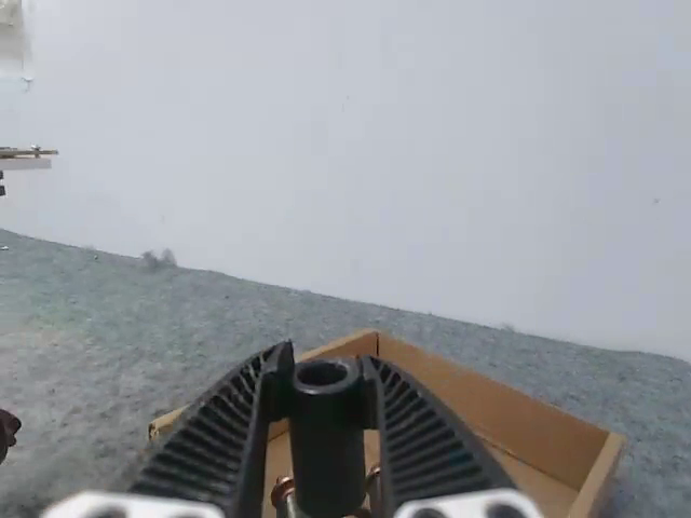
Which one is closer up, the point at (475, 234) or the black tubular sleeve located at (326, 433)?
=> the black tubular sleeve located at (326, 433)
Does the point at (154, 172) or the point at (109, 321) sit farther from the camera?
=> the point at (154, 172)
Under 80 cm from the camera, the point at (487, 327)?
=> yep
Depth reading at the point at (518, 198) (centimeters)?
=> 40.0 cm
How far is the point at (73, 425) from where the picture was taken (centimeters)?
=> 26.8 cm
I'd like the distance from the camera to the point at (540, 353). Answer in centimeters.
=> 37.9 cm
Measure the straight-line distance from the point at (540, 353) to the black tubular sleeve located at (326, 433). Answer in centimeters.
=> 30.5 cm
